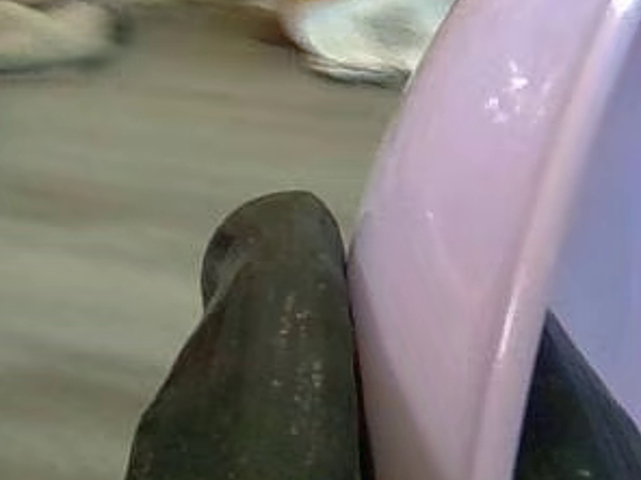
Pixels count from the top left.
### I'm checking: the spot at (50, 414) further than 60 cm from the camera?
No

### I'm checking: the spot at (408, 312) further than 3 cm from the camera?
Yes

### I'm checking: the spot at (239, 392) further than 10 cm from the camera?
No

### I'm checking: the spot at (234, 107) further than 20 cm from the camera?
Yes

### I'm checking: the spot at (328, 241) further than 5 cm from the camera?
Yes

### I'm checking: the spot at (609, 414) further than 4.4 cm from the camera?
Yes

